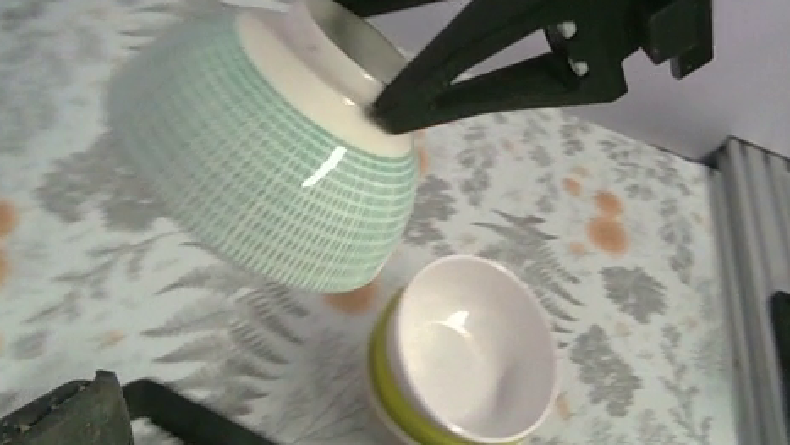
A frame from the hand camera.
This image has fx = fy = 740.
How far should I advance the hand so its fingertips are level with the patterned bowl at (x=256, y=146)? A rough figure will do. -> 4 in
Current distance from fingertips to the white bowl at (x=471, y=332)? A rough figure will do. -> 15 in
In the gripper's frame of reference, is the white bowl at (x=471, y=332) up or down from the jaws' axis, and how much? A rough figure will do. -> down: 9 in
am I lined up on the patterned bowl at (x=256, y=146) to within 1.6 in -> no
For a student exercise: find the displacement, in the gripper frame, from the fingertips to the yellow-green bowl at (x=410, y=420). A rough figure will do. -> left: 1 in / down: 9 in / forward: 9 in
